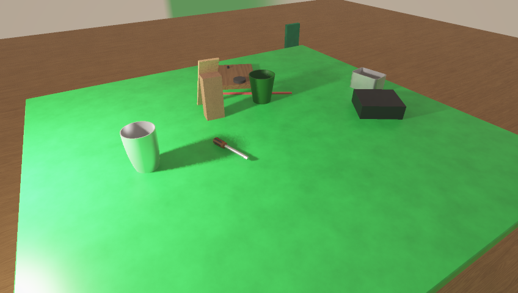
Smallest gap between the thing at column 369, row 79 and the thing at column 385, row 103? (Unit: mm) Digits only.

47

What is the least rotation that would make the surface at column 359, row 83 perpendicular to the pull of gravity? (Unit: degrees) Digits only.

90

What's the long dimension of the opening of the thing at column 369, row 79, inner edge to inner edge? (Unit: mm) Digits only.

90

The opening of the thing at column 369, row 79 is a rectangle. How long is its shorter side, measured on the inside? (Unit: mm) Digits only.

59

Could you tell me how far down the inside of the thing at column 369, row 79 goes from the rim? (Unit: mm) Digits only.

50

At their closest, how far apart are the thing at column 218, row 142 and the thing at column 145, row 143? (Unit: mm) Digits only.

130

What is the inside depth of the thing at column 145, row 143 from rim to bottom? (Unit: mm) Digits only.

90

